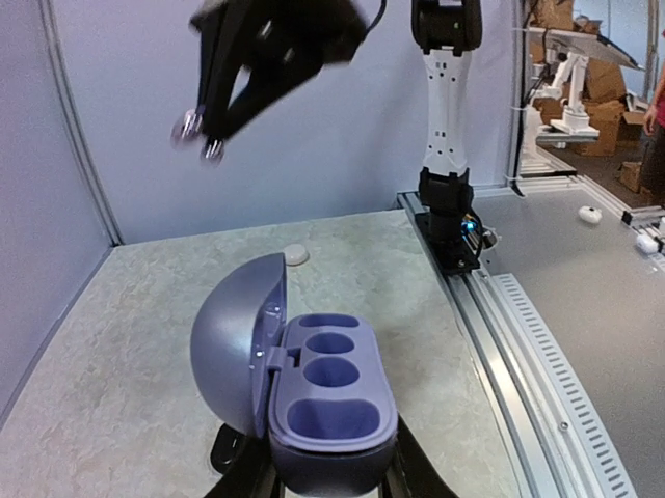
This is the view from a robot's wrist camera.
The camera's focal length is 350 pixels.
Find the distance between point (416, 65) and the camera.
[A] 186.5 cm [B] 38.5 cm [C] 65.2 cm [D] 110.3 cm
C
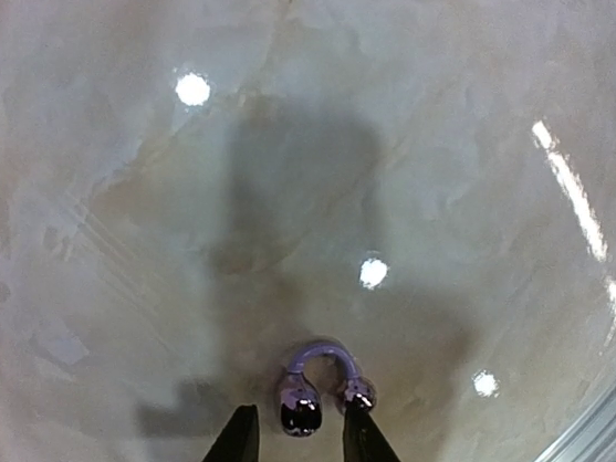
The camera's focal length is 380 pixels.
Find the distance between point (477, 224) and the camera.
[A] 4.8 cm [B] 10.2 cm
B
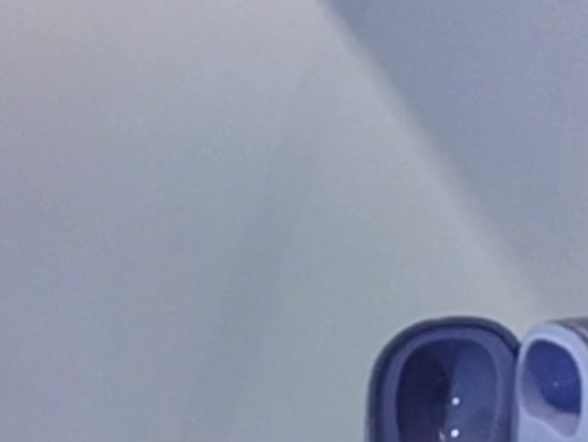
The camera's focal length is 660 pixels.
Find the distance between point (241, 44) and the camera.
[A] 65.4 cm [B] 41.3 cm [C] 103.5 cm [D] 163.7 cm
A
